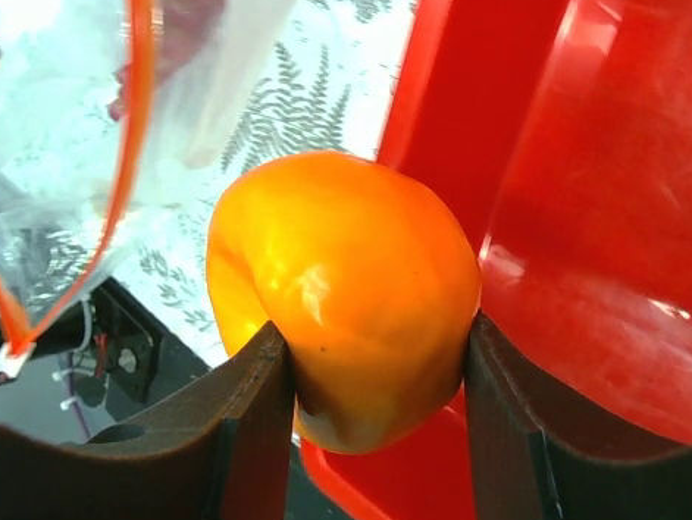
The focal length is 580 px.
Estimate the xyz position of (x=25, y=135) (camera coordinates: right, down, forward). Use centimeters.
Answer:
(-29.9, -11.7, 56.0)

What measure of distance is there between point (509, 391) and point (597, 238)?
15.5 centimetres

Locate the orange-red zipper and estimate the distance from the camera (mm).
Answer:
[135, 115], 190 mm

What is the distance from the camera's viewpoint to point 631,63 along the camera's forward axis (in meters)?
0.210

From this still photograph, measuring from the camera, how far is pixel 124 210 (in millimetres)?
220

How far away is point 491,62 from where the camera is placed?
0.672 ft

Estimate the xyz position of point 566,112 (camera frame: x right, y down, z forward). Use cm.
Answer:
(9.0, -6.0, 22.8)

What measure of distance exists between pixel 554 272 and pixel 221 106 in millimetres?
153

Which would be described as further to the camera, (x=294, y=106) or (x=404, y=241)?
(x=294, y=106)

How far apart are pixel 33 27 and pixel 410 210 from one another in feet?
1.729

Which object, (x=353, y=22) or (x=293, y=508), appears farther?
(x=293, y=508)

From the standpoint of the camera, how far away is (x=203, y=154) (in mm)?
244

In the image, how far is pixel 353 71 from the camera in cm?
30.1

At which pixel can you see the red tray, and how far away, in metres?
(683, 160), 0.202 metres

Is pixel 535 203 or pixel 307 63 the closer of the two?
pixel 535 203

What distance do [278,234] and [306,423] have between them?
44 millimetres

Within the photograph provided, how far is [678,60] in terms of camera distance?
199 millimetres

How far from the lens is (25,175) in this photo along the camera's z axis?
0.570 m

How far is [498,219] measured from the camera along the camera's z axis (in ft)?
0.829
